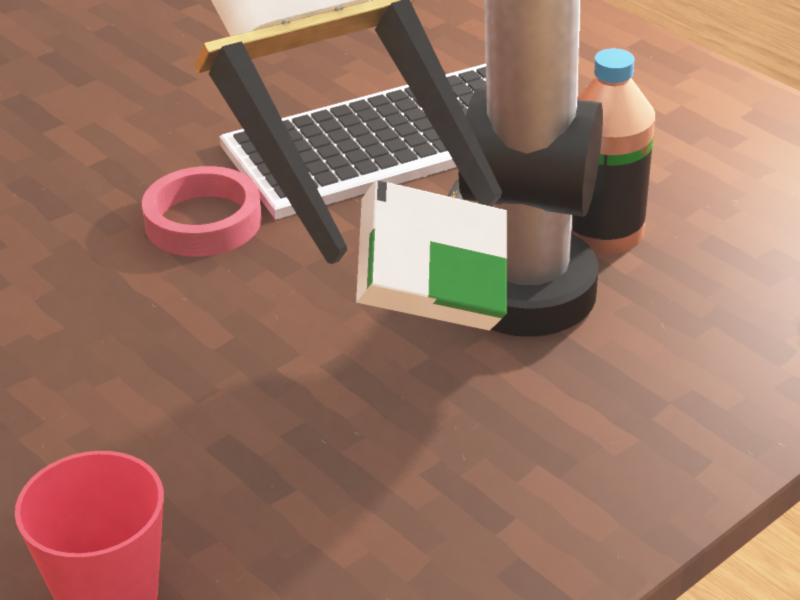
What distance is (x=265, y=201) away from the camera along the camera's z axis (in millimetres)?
1333

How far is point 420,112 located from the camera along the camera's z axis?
142.3cm

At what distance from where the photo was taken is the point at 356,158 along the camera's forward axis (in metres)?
1.36

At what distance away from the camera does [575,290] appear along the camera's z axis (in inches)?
46.64

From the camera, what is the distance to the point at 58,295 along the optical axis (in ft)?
4.10

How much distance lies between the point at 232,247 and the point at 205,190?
0.08 meters

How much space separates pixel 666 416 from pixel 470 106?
26.4cm

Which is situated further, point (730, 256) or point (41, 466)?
point (730, 256)

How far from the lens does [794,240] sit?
4.223 feet

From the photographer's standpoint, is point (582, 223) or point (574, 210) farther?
point (582, 223)

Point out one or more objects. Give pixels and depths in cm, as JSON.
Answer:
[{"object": "bottle", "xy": [618, 157], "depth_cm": 121.8}]

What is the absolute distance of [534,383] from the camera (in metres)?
1.15

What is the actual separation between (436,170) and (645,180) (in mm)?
204

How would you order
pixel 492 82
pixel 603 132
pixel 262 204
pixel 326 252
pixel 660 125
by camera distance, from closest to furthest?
1. pixel 326 252
2. pixel 492 82
3. pixel 603 132
4. pixel 262 204
5. pixel 660 125

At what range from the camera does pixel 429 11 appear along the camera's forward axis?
161.0cm

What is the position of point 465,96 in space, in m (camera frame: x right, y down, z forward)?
(0.060, -0.188, 1.443)

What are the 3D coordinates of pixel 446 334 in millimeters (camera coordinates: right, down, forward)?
(36, 26, 1201)

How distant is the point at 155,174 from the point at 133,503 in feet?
1.51
